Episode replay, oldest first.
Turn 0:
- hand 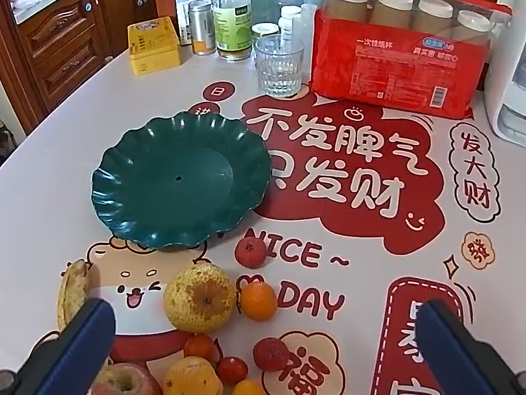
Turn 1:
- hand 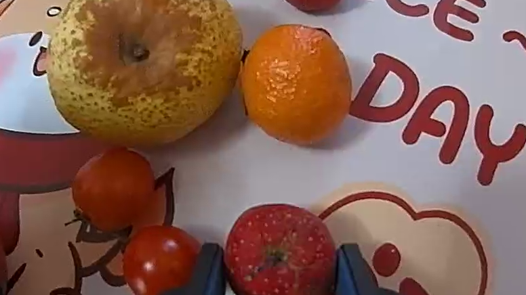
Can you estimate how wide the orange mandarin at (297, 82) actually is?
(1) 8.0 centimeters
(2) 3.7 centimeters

2

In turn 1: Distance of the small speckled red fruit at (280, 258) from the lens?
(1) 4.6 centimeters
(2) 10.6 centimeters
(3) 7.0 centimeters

2

